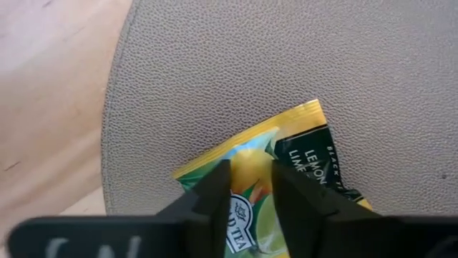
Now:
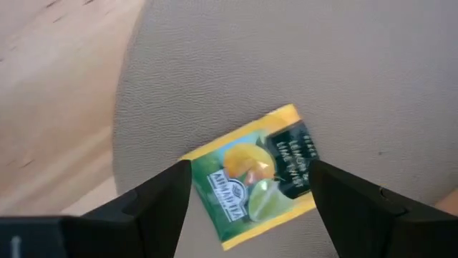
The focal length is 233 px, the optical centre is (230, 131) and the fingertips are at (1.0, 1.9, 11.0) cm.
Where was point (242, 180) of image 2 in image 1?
[248, 197]
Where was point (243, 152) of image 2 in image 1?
[250, 161]
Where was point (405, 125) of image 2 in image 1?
out of view
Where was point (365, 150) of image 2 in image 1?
[423, 170]
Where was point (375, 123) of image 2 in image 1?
[437, 133]
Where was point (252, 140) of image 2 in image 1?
[261, 146]
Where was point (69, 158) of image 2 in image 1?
[54, 163]
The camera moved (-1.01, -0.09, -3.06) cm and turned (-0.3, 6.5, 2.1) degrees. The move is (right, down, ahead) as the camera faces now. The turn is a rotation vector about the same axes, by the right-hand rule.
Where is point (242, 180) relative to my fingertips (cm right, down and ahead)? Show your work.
In image 1: (248, 197)
Lens distortion: small
Without the rotation = (248, 197) rotated by (0.3, -6.5, -2.1) degrees = (224, 195)
Shift in x = 224 - 242 = -18 px
Pixels from centre = 224 - 230 = -6 px
Depth = (focal length · move right - pixels from centre · move ahead) / shift = (233 · (-1.01) - (-6) · (-3.06)) / (-18) = (-235.33 - 18.36) / (-18) = -253.69 / (-18) = 14.1 cm
Right of the camera = (x - centre x) · depth / focal length = (242 - 230) · 14.1 / 233 = 0.7 cm
Down from the camera = (y - centre y) · depth / focal length = (180 - 131) · 14.1 / 233 = 3.0 cm
From the fingertips = (right, down, depth) - fingertips = (0.7, 3.0, 14.1) - (1.0, 1.9, 11.0) = (-0.3, 1.1, 3.1) cm
Is that point where the fingertips would close? no
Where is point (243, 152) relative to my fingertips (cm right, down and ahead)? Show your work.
In image 1: (250, 161)
Lens distortion: small
Without the rotation = (250, 161) rotated by (0.3, -6.5, -2.1) degrees = (225, 159)
Shift in x = 225 - 243 = -18 px
Pixels from centre = 225 - 230 = -5 px
Depth = (focal length · move right - pixels from centre · move ahead) / shift = (233 · (-1.01) - (-5) · (-3.06)) / (-18) = (-235.33 - 15.3) / (-18) = -250.63 / (-18) = 13.9 cm
Right of the camera = (x - centre x) · depth / focal length = (243 - 230) · 13.9 / 233 = 0.8 cm
Down from the camera = (y - centre y) · depth / focal length = (152 - 131) · 13.9 / 233 = 1.3 cm
From the fingertips = (right, down, depth) - fingertips = (0.8, 1.3, 13.9) - (1.0, 1.9, 11.0) = (-0.2, -0.6, 2.9) cm
Is that point where the fingertips would close? no
